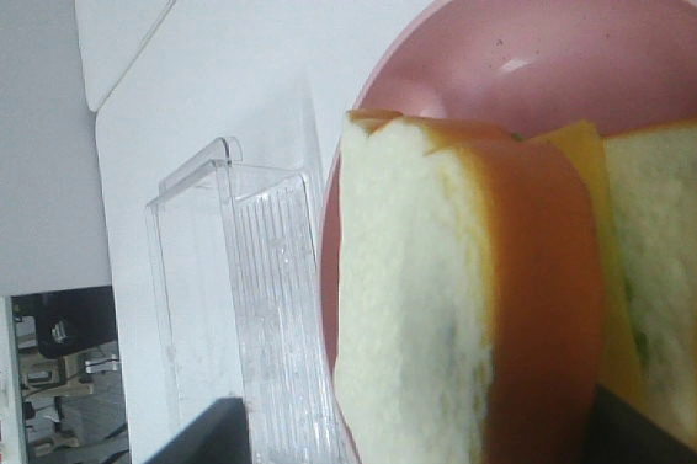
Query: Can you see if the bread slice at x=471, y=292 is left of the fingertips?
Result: nope
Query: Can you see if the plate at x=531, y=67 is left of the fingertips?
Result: nope
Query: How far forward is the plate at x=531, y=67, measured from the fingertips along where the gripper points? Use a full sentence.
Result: The along-axis distance from the fingertips to the plate at x=531, y=67 works out to 4.0 inches.
